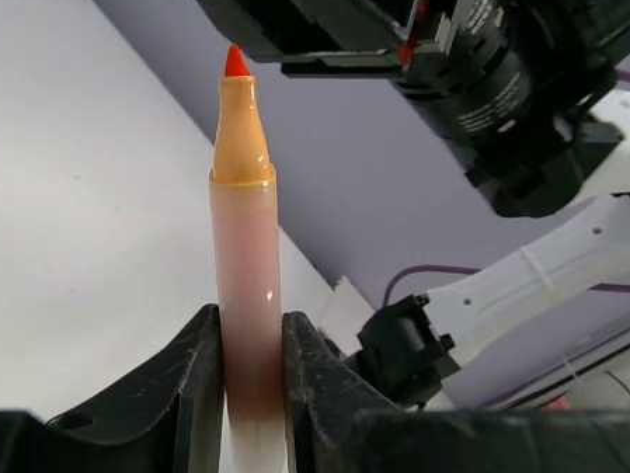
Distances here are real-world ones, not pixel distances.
* **point (578, 249)–point (387, 16) distance:** 37.9 cm
* **point (213, 347) ↔ point (305, 337) distance:** 2.2 cm
* **point (508, 77) or point (142, 146) in front:** Point (508, 77)
